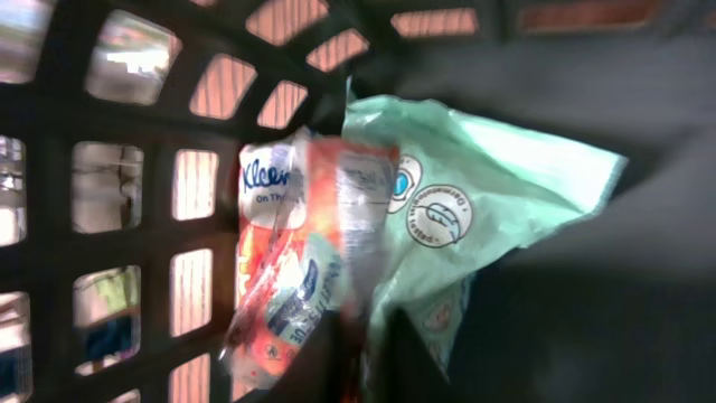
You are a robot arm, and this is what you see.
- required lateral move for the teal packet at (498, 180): right
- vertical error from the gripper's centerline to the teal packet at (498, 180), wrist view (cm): 4 up
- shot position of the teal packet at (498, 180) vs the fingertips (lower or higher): higher
